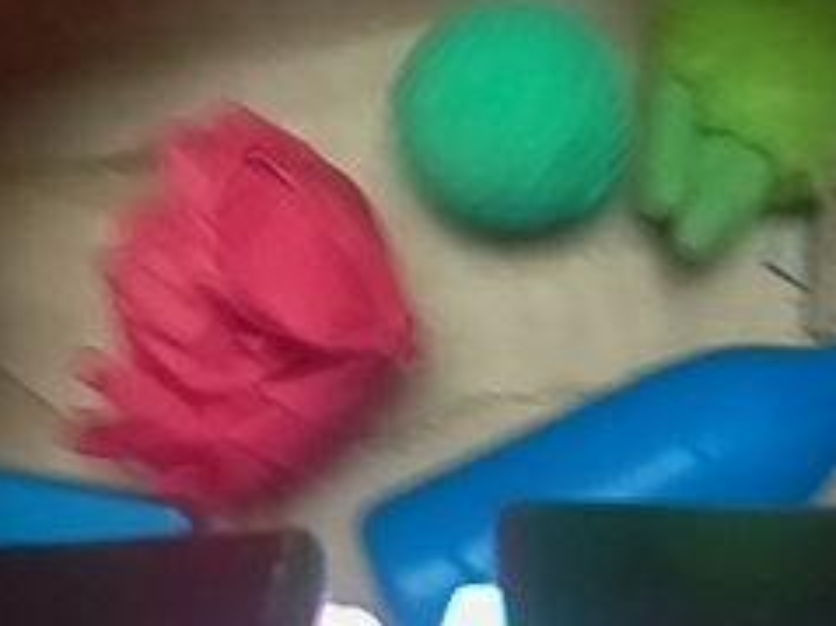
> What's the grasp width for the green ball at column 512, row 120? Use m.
0.039 m wide.
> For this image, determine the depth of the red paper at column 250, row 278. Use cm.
It's 17.3 cm away.
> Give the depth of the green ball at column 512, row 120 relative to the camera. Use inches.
I'd say 7.3 in.
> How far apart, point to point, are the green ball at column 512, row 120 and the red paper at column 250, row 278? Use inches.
2.0 in
